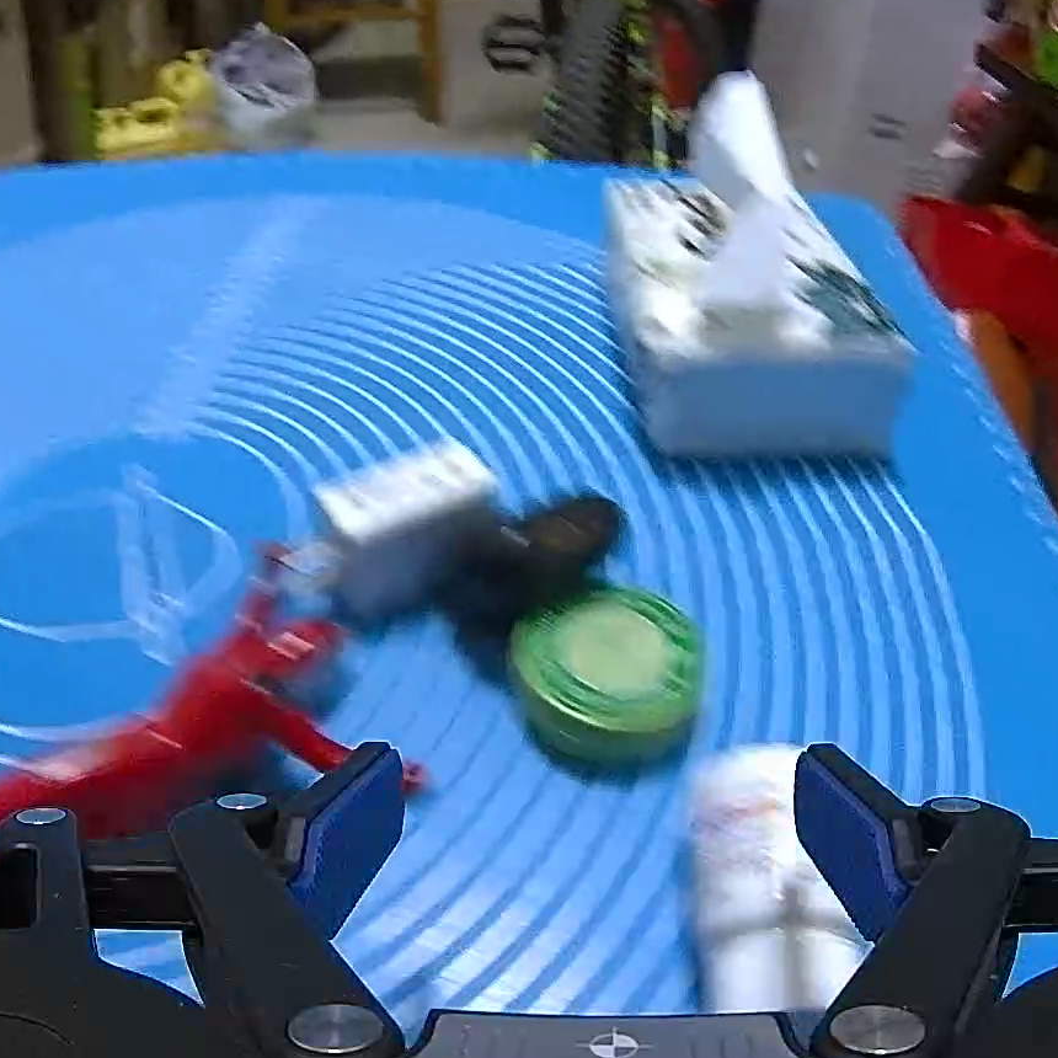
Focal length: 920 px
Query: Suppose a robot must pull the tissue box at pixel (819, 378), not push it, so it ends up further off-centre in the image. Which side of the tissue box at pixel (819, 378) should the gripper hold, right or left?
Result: right
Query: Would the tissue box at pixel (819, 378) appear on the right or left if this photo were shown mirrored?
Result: left
